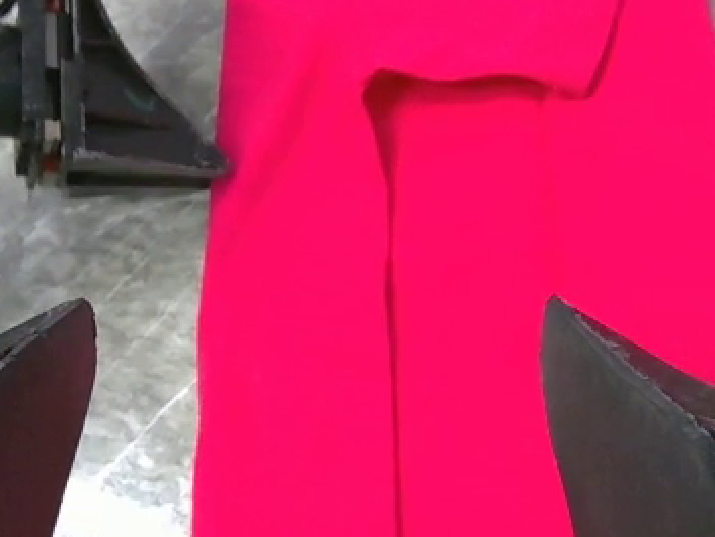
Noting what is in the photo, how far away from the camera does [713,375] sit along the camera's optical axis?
34.3 centimetres

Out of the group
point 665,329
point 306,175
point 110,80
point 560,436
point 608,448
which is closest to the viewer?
point 608,448

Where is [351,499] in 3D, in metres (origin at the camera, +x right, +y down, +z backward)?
(-0.003, 0.105, -0.372)

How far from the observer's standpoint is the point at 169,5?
19.20 inches

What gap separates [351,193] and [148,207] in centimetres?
12.1

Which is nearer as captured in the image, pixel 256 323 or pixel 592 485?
pixel 592 485

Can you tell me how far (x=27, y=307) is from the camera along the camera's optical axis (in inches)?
17.87

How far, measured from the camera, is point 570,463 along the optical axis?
132 millimetres

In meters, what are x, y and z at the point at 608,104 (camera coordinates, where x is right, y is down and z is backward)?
(0.123, -0.080, -0.387)

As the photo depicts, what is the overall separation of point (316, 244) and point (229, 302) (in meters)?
0.06

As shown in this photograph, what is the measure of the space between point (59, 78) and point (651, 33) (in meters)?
0.29

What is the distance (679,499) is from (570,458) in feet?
0.14

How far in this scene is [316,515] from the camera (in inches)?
14.70

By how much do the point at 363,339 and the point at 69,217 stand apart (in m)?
0.20

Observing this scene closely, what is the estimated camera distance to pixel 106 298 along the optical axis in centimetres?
44.1

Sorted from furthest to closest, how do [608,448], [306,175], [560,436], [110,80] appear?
[306,175] → [110,80] → [560,436] → [608,448]

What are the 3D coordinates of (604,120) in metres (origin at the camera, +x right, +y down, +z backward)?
(0.120, -0.072, -0.386)

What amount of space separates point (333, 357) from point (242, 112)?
0.496 ft

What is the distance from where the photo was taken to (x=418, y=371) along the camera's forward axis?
0.38 metres

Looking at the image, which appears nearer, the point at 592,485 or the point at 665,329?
the point at 592,485

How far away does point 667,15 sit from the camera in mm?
391

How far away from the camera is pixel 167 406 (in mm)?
412

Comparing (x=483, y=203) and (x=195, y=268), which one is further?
(x=195, y=268)
